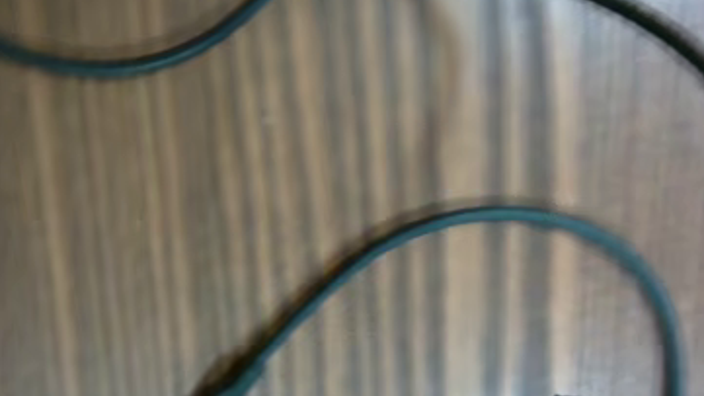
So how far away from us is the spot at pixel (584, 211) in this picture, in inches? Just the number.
7.3
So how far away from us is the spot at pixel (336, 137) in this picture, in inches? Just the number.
6.8
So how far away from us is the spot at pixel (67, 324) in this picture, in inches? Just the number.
6.6
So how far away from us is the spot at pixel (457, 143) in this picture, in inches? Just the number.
7.0
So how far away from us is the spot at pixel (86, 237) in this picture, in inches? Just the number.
6.5
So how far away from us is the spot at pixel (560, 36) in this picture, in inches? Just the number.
7.0
